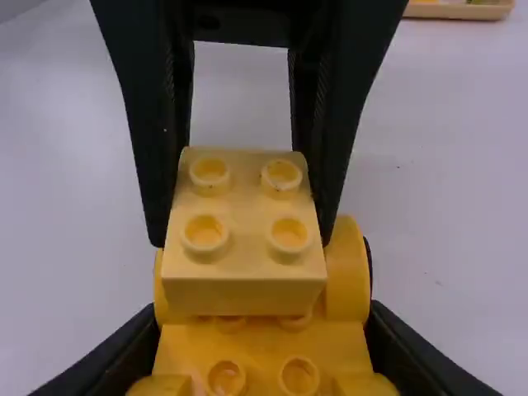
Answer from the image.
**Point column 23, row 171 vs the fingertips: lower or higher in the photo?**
higher

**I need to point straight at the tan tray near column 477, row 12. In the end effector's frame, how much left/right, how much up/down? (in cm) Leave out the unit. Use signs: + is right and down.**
21.3, -10.3

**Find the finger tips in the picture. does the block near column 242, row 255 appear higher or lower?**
higher

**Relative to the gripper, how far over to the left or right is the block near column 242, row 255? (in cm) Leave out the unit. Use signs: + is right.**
-0.5

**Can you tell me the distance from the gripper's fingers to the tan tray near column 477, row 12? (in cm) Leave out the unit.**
38.7

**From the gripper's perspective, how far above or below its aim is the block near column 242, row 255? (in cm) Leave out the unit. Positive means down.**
-3.2

